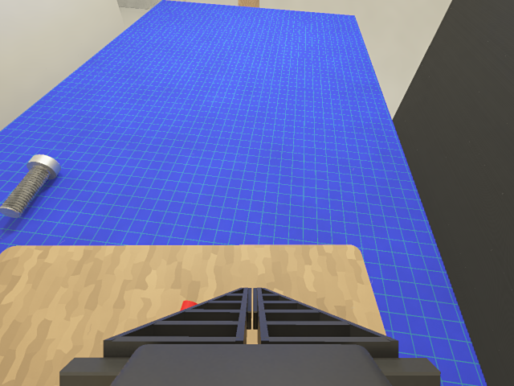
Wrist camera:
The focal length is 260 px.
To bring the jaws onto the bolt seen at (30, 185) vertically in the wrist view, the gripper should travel 5.6 centimeters up.
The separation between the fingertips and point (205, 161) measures 26.2 centimeters.
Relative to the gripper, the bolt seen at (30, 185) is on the left.
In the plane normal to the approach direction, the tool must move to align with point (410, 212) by 19.2 centimeters to the right and 2.3 centimeters up.
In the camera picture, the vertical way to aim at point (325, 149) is up.
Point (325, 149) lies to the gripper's right.
